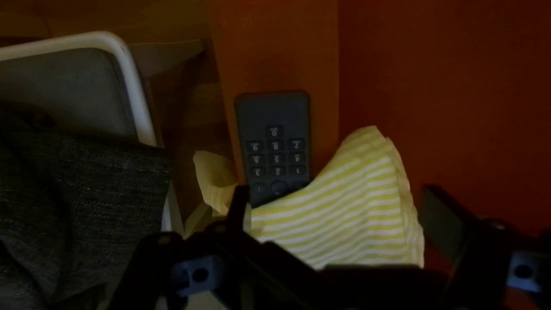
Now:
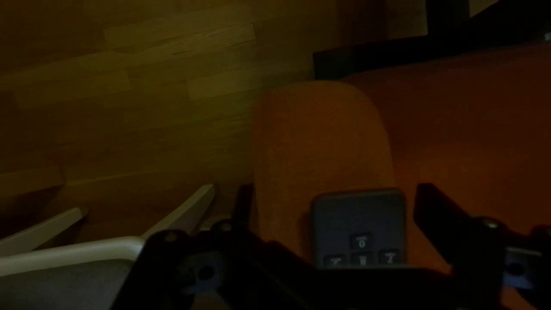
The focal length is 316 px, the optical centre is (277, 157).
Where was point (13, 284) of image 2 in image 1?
out of view
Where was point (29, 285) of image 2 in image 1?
[11, 71]
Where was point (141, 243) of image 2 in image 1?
[114, 37]
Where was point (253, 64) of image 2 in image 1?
out of view
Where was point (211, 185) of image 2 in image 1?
[198, 40]
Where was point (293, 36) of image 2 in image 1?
out of view
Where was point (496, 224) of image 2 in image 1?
on the gripper
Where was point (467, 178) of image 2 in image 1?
out of view
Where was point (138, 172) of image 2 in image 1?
[124, 27]
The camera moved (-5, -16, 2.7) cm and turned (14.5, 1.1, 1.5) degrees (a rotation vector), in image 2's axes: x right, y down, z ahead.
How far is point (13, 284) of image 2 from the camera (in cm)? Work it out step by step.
Match in image 1: out of view, so can't triangulate
Depth by eye: about 40.4 cm
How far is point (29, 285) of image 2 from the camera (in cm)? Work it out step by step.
Match in image 1: (11, 71)
Lens distortion: small
Corrected for the turn = (11, 71) rotated by (-14.5, -1.1, -1.5) degrees = (8, 159)
Disparity in y = 159 - 285 = -126 px
Pixels from centre = 159 - 157 = 2 px
Depth = (focal length * move down - pixels from centre * move ahead) / disparity = (316 * (-16) - 2 * 2.7) / (-126) = (-5056 - 5.4) / (-126) = -5061.4 / (-126) = 40.2 cm
